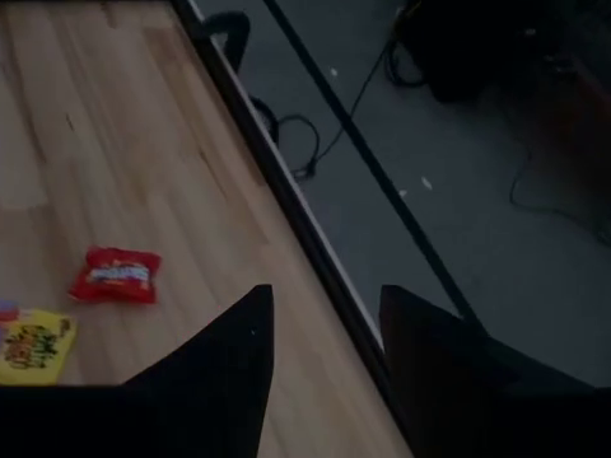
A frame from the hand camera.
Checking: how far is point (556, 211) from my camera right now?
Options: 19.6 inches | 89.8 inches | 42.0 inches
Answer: 89.8 inches
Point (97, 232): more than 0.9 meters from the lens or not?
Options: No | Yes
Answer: No
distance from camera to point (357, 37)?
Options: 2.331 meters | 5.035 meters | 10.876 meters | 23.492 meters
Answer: 2.331 meters
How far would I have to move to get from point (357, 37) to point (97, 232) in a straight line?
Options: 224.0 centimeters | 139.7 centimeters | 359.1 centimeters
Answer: 224.0 centimeters
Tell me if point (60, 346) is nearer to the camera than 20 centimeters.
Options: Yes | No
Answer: No
